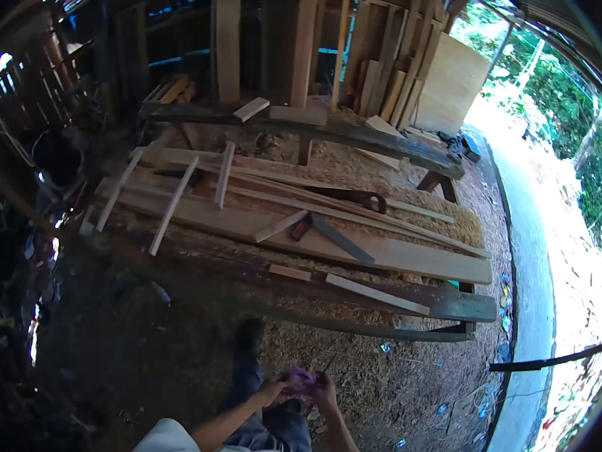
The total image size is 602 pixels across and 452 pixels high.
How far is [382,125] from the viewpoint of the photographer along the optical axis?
207.5 cm

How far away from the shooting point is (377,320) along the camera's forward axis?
124.7 centimetres

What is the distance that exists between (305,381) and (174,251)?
0.670m

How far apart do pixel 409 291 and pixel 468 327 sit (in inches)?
15.49

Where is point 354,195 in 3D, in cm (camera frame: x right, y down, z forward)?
(22.5, -12.6, 95.4)

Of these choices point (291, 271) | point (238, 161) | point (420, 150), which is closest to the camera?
point (291, 271)

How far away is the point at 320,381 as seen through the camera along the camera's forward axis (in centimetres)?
53.5

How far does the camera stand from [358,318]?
48.55 inches

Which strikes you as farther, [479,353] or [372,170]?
[372,170]

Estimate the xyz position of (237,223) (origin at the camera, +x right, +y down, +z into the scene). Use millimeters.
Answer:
(-240, -10, 856)

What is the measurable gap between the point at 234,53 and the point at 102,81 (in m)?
2.029

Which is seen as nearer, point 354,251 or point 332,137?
point 354,251

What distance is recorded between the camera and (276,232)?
2.748 feet

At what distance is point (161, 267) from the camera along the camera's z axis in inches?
47.01

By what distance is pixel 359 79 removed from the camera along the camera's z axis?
183.8 cm

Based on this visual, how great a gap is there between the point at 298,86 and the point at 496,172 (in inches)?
110.43

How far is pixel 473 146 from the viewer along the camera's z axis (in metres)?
2.304

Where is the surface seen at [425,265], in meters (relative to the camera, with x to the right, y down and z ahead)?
(0.511, 0.161, 0.844)

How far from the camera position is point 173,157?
3.180 ft

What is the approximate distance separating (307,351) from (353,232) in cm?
76.7

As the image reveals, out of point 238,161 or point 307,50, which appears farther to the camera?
point 307,50

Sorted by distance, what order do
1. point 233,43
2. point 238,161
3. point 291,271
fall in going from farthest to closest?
point 233,43 → point 238,161 → point 291,271

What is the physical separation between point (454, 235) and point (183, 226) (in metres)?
1.203
